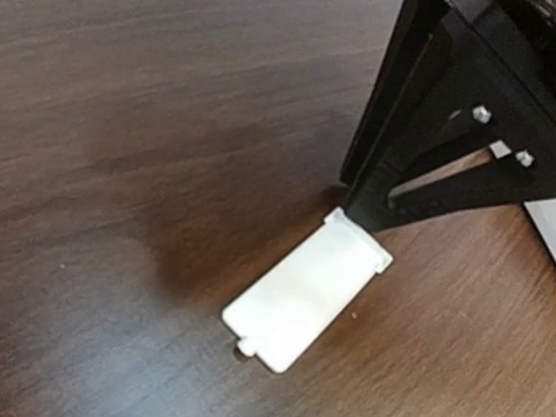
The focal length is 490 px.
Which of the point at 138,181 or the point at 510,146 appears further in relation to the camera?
the point at 138,181

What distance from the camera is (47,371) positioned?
10.7cm

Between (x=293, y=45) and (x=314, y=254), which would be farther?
(x=293, y=45)

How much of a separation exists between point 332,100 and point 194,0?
0.281 ft

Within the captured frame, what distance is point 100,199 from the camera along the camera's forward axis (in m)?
0.142

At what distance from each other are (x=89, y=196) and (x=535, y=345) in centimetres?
17.4

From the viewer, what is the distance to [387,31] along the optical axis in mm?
281

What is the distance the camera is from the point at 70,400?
106 mm

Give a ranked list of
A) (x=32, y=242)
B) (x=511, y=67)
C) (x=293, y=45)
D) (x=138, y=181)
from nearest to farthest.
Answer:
(x=511, y=67), (x=32, y=242), (x=138, y=181), (x=293, y=45)

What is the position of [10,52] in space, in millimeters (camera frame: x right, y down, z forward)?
(-103, -59, 162)

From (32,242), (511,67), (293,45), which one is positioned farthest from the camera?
(293,45)

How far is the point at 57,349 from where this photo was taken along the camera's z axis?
0.366 feet

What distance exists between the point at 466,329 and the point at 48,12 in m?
0.212

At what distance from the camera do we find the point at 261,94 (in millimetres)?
198

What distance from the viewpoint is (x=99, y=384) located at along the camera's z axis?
0.111 meters

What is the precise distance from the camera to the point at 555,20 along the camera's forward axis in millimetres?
83

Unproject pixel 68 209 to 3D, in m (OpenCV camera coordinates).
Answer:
(-0.062, 0.000, 0.136)

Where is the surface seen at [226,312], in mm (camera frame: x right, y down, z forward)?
(-15, 29, 136)

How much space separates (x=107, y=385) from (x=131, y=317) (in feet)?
0.066

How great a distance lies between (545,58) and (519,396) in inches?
4.75

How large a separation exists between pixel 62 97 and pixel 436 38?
4.90 inches

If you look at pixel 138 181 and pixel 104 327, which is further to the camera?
pixel 138 181

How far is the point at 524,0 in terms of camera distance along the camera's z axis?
4.06 inches
